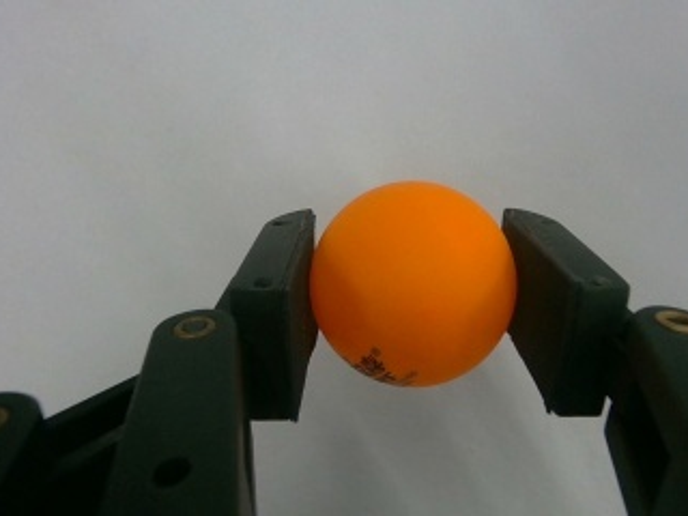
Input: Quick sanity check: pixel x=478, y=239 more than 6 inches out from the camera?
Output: no
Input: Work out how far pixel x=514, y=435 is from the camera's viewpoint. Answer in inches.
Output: 5.6 inches
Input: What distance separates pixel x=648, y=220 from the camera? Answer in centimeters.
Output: 14.2 centimeters
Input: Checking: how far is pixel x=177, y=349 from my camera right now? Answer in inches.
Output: 2.7 inches
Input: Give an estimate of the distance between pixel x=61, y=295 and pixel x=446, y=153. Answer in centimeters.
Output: 13.9 centimeters
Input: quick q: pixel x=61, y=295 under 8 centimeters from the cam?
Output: no
